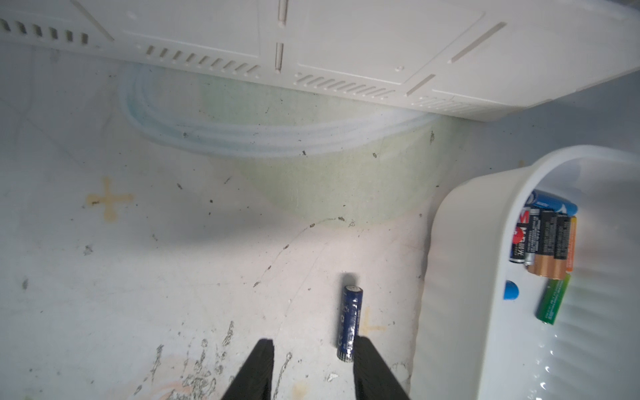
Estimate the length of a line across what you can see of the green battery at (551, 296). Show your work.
Actual size ≈ 3.5 cm
Edge pixels: (543, 321), (558, 279)
Size in pixels = √((558 − 543)² + (321 − 279)²) = 45 px
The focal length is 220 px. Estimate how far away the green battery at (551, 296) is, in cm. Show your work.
Depth = focal length × actual size / size in pixels = 220 × 3.5 / 45 = 17.1 cm
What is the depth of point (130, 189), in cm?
13.2
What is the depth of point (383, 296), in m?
0.168
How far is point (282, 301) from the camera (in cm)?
15.4
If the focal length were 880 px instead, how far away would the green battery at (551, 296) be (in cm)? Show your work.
Depth = focal length × actual size / size in pixels = 880 × 3.5 / 45 = 68.4 cm
